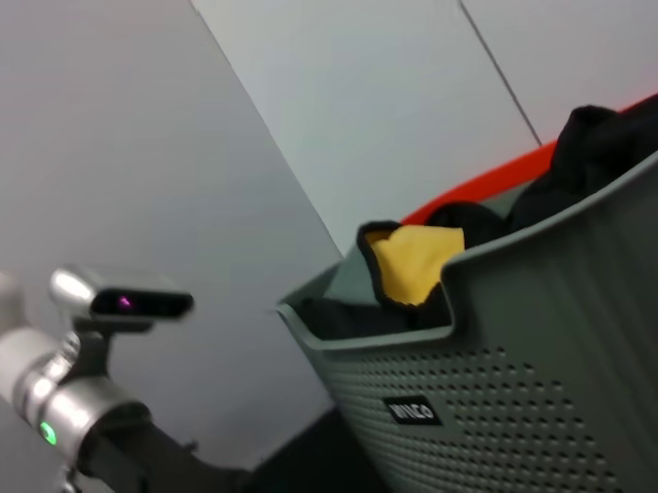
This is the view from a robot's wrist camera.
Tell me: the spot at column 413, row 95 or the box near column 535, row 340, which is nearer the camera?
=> the box near column 535, row 340
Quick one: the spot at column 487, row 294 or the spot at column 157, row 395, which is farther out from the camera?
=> the spot at column 157, row 395
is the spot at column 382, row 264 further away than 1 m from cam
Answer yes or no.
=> no
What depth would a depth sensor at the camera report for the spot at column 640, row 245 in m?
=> 0.268 m
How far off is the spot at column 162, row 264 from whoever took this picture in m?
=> 0.806 m
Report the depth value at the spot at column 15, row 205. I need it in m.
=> 0.743 m
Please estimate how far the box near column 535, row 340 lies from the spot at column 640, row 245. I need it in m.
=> 0.066 m
